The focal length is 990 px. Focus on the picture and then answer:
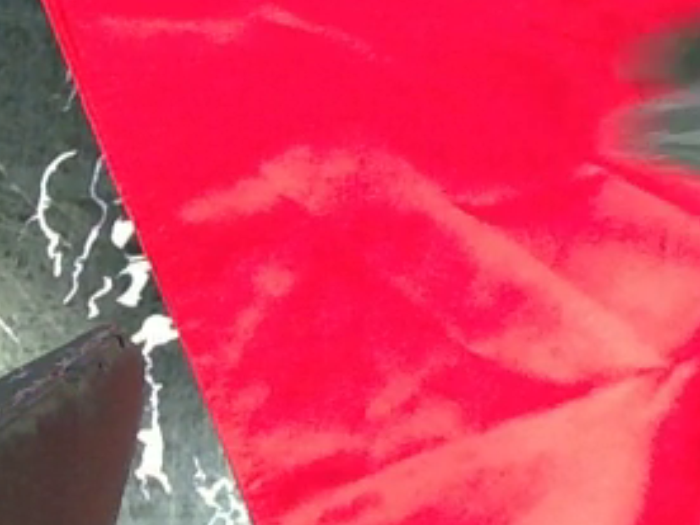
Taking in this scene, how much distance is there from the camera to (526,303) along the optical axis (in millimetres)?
361

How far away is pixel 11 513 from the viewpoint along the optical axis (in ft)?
0.347

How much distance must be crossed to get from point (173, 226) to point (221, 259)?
0.063 ft

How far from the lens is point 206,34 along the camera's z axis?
337 mm

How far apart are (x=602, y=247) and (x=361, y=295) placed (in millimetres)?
95

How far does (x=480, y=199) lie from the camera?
14.08 inches

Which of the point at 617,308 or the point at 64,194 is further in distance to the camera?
the point at 617,308

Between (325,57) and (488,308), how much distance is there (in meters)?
0.107

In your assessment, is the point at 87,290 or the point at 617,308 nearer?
the point at 87,290

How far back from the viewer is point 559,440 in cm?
36.4

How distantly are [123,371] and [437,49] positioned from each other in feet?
0.788

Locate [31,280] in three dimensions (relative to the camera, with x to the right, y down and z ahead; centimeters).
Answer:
(-10.1, 0.5, 32.6)

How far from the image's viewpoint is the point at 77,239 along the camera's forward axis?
33.0 cm

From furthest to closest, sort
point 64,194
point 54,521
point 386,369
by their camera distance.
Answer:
point 386,369 > point 64,194 > point 54,521

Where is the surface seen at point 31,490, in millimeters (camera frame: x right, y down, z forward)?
(-34, 24, 111)

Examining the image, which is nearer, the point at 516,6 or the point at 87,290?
the point at 87,290

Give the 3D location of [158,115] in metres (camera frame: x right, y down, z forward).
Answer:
(-0.063, -0.049, 0.333)

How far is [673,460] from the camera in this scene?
37.2 centimetres

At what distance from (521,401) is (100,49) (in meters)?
0.191

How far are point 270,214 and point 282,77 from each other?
47mm

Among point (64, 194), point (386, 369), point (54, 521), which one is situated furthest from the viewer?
point (386, 369)

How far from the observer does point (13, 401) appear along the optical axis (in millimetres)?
111

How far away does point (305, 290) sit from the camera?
13.54 inches
